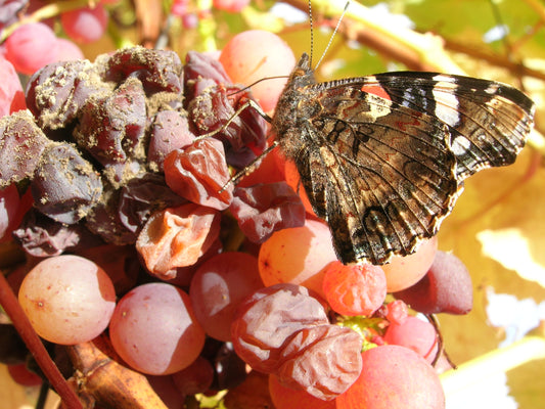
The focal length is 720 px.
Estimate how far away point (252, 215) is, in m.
0.097
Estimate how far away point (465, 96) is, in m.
0.108
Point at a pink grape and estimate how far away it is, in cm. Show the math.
Pixel: (156, 329)
Edge pixels: (124, 296), (189, 364)
Size in pixels = sqrt((189 - 124)^2 + (364 - 296)^2) = 94 px
Physical size ≈ 1.3 cm
Distance from the camera = focal length * physical size / size in pixels = 720 * 1.3 / 94 = 10.0 cm
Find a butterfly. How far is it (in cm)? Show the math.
Pixel: (394, 150)
Edge pixels: (298, 169), (531, 122)
Size in pixels = sqrt((531 - 298)^2 + (169 - 122)^2) = 238 px
Physical size ≈ 3.5 cm
Distance from the camera = focal length * physical size / size in pixels = 720 * 3.5 / 238 = 10.6 cm
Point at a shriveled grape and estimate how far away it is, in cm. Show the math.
Pixel: (273, 323)
Edge pixels: (237, 354), (308, 292)
Size in pixels = sqrt((308 - 237)^2 + (354 - 292)^2) = 94 px
Physical size ≈ 1.2 cm
Distance from the camera = focal length * physical size / size in pixels = 720 * 1.2 / 94 = 9.2 cm
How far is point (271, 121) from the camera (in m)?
0.108
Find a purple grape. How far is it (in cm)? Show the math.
Pixel: (64, 184)
Edge pixels: (53, 143), (75, 222)
Size in pixels = sqrt((75 - 53)^2 + (222 - 143)^2) = 82 px
Physical size ≈ 1.1 cm
Distance from the camera = focal length * physical size / size in pixels = 720 * 1.1 / 82 = 9.7 cm
